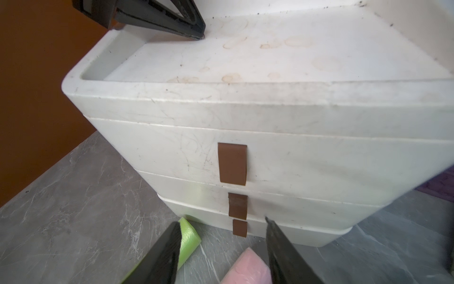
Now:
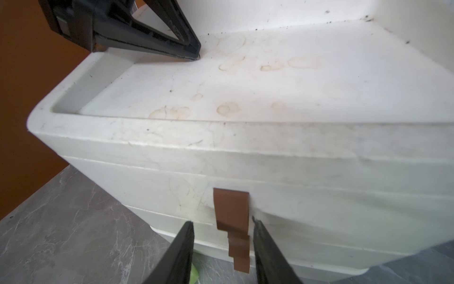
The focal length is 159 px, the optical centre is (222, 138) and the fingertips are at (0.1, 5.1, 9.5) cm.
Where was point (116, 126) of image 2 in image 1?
[139, 88]
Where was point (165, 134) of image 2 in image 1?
[181, 92]
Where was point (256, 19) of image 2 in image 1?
[258, 4]
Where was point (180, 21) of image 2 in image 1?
[188, 2]
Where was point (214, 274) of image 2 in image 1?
[214, 240]
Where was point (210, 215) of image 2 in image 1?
[214, 174]
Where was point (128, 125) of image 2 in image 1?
[150, 87]
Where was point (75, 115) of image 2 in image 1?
[103, 81]
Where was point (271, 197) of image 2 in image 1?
[265, 150]
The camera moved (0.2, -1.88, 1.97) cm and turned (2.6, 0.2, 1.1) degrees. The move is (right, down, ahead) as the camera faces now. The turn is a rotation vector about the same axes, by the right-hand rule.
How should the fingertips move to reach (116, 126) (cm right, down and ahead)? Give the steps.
Match in image 1: (139, 88)
Lens distortion: small, but non-square pixels can throw off triangulation
Depth ≈ 8.4 cm
Right of the camera = (x - centre x) · depth / focal length = (116 - 222) · 8.4 / 159 = -5.6 cm
Down from the camera = (y - centre y) · depth / focal length = (126 - 138) · 8.4 / 159 = -0.6 cm
Offset = (right, down, depth) - fingertips = (-5.6, -0.6, 8.4) - (0.1, 5.1, 9.5) = (-5.7, -5.7, -1.1) cm
Between the fingers? no
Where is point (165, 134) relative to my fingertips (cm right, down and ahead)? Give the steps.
Match in image 1: (181, 92)
Lens distortion: small, but non-square pixels can throw off triangulation
Depth ≈ 7.6 cm
Right of the camera = (x - centre x) · depth / focal length = (165 - 222) · 7.6 / 159 = -2.7 cm
Down from the camera = (y - centre y) · depth / focal length = (134 - 138) · 7.6 / 159 = -0.2 cm
Offset = (right, down, depth) - fingertips = (-2.7, -0.2, 7.6) - (0.1, 5.1, 9.5) = (-2.8, -5.3, -1.9) cm
Between the fingers? no
